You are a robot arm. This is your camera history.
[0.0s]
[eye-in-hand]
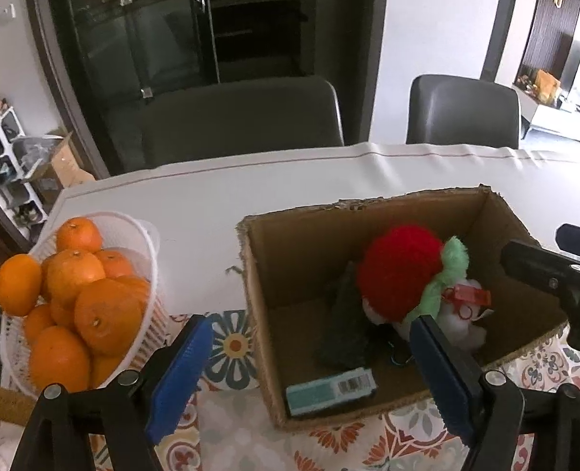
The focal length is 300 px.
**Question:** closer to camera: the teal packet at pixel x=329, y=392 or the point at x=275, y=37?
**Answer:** the teal packet at pixel x=329, y=392

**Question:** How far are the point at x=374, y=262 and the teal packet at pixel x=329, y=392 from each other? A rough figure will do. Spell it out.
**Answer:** eleven centimetres

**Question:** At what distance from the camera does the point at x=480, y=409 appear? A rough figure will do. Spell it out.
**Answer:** six centimetres

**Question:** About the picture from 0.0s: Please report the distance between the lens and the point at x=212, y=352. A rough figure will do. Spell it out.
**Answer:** thirty centimetres

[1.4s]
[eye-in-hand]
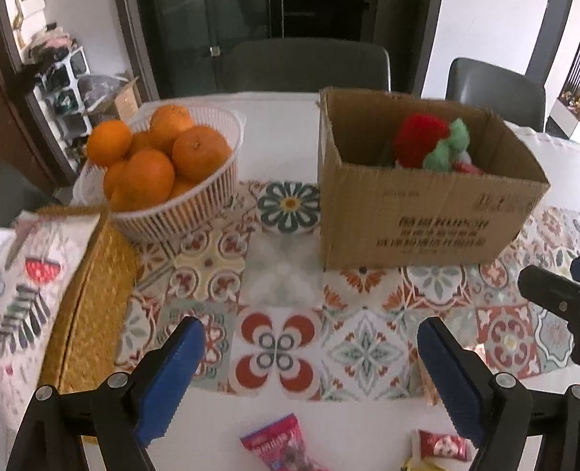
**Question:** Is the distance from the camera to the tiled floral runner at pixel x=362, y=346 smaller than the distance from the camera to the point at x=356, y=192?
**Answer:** no

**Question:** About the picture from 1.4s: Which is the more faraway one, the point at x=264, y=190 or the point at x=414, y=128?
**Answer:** the point at x=264, y=190

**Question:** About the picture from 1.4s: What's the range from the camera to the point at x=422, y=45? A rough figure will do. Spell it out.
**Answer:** one hundred nine centimetres

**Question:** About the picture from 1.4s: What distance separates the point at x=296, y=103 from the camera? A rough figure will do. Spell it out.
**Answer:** fifty-eight centimetres

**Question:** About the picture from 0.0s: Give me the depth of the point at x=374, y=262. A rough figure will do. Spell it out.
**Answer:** twenty-one centimetres

